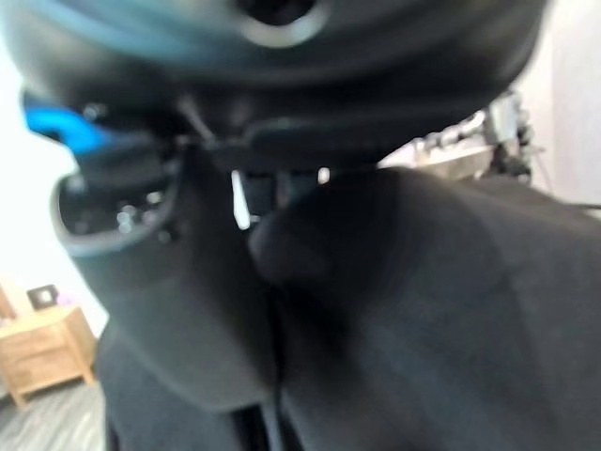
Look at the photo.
Which one's nearer, pixel (378, 240) or pixel (255, 144)?
A: pixel (378, 240)
B: pixel (255, 144)
-> B
How far is pixel (417, 414) from where the picture was taken?
A: 1.6in
B: 3.0in
-> B
For this image, determine the depth of pixel (400, 368).
A: 6.8in
B: 4.6in
C: 3.1in
D: 10.1in
-> C
What is the distance between the camera and pixel (294, 132)?
A: 2.7in
B: 1.7in
C: 7.0in
D: 4.3in
-> A
What's the camera's distance to pixel (323, 124)?
A: 4.4in
B: 2.6in
-> B
From this vantage point, how far off is pixel (510, 410)?
A: 0.6in
B: 0.3in
C: 2.7in
D: 1.3in
-> C
what is distance between pixel (417, 414) and pixel (400, 368)
A: 0.5in
B: 1.0in
-> A
How long would a straight line from pixel (323, 124) to pixel (510, 410) be?
A: 0.8in
B: 6.5in
C: 3.2in
D: 1.6in
-> C
